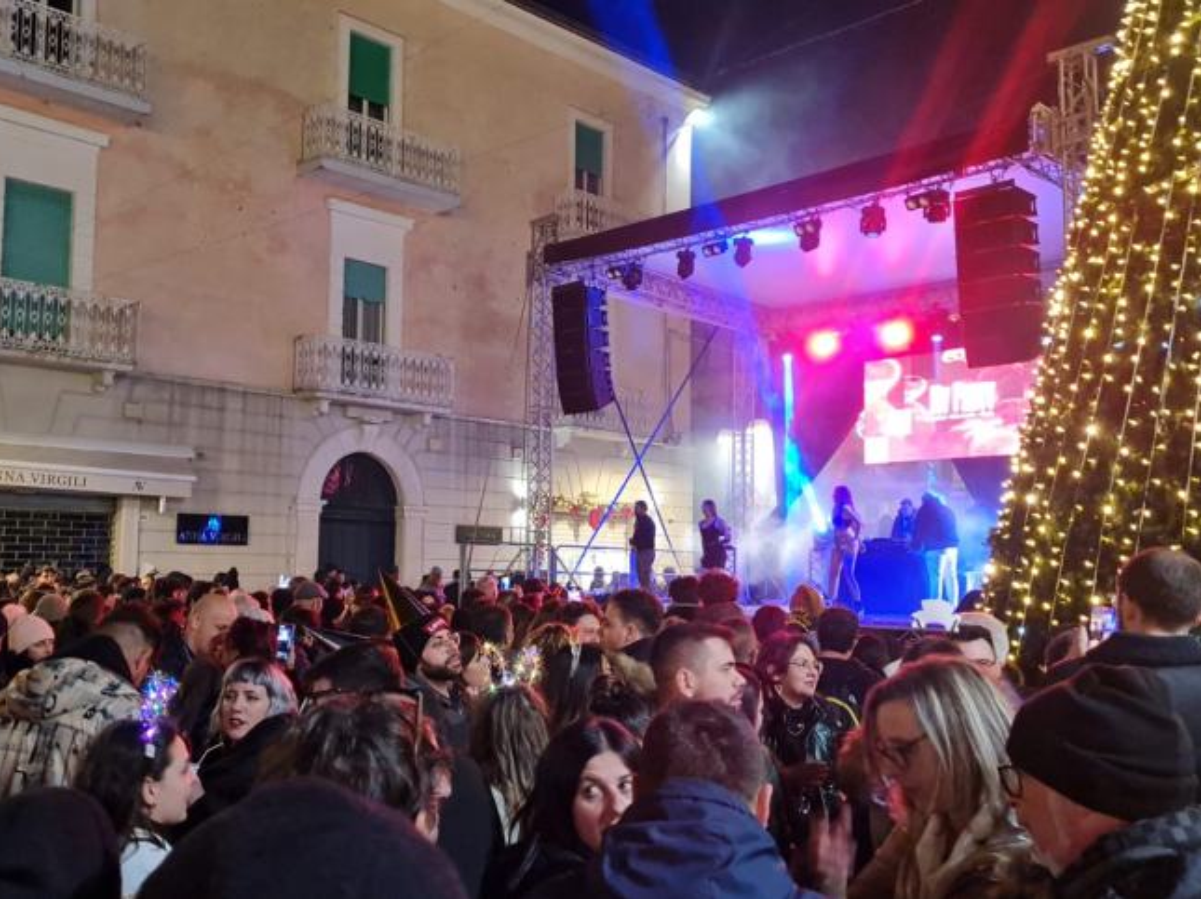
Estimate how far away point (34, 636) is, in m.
5.79
